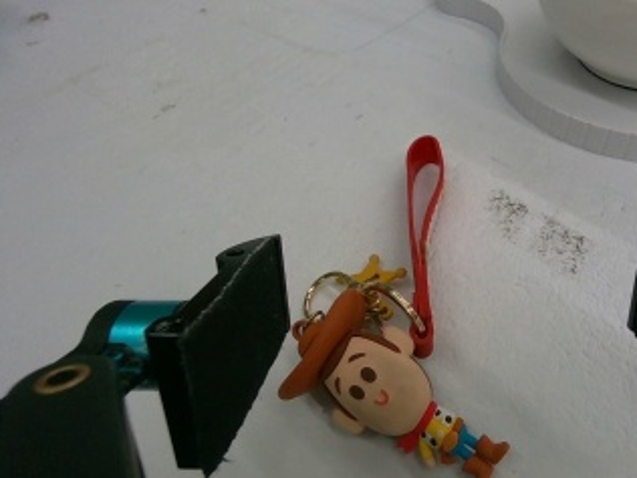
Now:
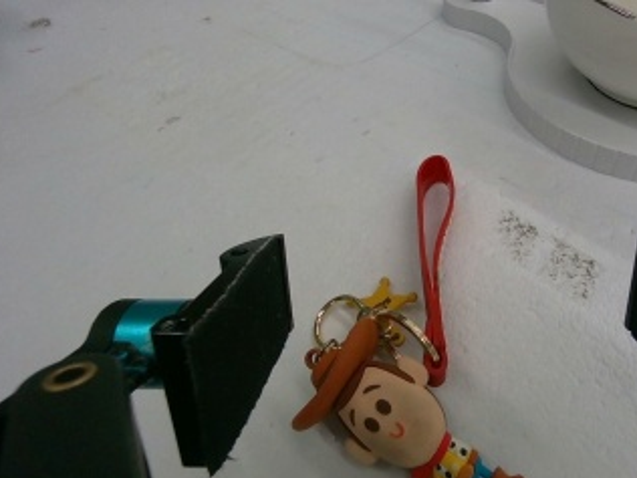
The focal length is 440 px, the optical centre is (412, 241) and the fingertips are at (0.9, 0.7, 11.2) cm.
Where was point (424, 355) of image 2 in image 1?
[410, 327]
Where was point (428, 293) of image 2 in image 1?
[416, 266]
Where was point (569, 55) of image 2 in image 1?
[560, 37]
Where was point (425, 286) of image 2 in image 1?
[413, 259]
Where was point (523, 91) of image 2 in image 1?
[514, 74]
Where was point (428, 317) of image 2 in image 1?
[415, 290]
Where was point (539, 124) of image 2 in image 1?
[530, 105]
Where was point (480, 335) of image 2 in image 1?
[469, 310]
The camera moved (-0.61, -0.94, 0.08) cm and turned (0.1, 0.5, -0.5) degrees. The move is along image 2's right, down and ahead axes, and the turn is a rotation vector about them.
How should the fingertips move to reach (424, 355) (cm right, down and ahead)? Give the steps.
Same point in image 1: (410, 327)
Lens distortion: small
Without the rotation = (410, 327) rotated by (-0.1, -0.5, 0.5) degrees = (405, 328)
Disparity in y = 328 - 355 = -27 px
Pixels from centre = 328 - 241 = 87 px
Depth = (focal length · move down - pixels from centre · move ahead) / disparity = (440 · (-0.94) - 87 · 0.08) / (-27) = (-413.6 - 6.96) / (-27) = -420.56 / (-27) = 15.6 cm
Right of the camera = (x - centre x) · depth / focal length = (424 - 412) · 15.6 / 440 = 0.4 cm
Down from the camera = (y - centre y) · depth / focal length = (355 - 241) · 15.6 / 440 = 4.0 cm
Offset = (right, down, depth) - fingertips = (0.4, 4.0, 15.6) - (0.9, 0.7, 11.2) = (-0.5, 3.3, 4.4) cm
Would closing now pinch that exact spot? no
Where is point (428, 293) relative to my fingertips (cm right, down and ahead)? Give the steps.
Same point in image 1: (416, 266)
Lens distortion: small
Without the rotation = (416, 266) rotated by (-0.1, -0.5, 0.5) degrees = (412, 267)
Disparity in y = 267 - 293 = -26 px
Pixels from centre = 267 - 241 = 26 px
Depth = (focal length · move down - pixels from centre · move ahead) / disparity = (440 · (-0.94) - 26 · 0.08) / (-26) = (-413.6 - 2.08) / (-26) = -415.68 / (-26) = 16.0 cm
Right of the camera = (x - centre x) · depth / focal length = (428 - 412) · 16.0 / 440 = 0.6 cm
Down from the camera = (y - centre y) · depth / focal length = (293 - 241) · 16.0 / 440 = 1.9 cm
Offset = (right, down, depth) - fingertips = (0.6, 1.9, 16.0) - (0.9, 0.7, 11.2) = (-0.3, 1.2, 4.8) cm
Would closing now pinch that exact spot? no
